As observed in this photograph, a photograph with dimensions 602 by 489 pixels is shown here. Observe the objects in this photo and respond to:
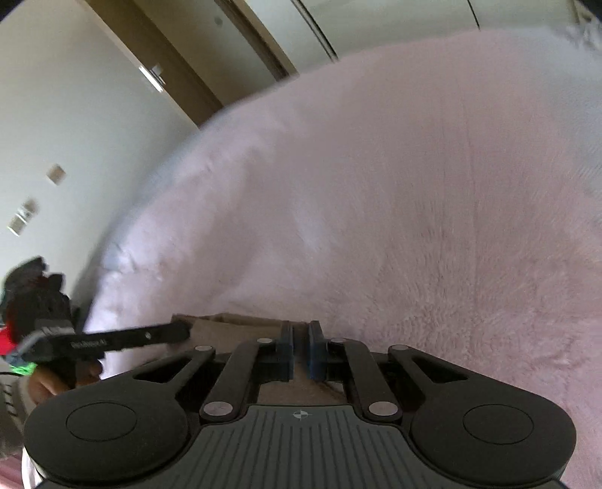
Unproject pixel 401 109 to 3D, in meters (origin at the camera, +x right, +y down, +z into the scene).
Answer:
(0.133, -0.195, 0.298)

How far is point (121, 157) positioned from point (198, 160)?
4.232 ft

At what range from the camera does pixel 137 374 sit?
2.68 inches

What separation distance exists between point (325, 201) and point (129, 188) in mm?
1762

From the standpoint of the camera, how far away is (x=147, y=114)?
1585 mm

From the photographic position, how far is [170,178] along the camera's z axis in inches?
29.07

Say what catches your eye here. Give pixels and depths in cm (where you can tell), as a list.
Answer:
- pink bed cover (414, 207): 21.0 cm
- brown door (165, 68): 149.9 cm
- brown garment (229, 329)

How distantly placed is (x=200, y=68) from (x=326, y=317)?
9.003ft

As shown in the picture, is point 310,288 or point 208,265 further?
point 208,265

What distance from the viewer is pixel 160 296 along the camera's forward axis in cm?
37.1

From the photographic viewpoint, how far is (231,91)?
231.5cm

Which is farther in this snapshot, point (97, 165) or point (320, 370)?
point (97, 165)

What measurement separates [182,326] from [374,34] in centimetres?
156.4

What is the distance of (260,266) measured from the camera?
0.279 metres

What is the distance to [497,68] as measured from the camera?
0.789 feet

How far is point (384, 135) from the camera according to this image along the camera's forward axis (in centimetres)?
28.7

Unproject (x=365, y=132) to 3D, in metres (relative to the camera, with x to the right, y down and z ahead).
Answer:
(0.085, -0.160, 0.309)

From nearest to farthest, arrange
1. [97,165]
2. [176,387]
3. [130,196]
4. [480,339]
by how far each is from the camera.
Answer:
[176,387], [480,339], [97,165], [130,196]
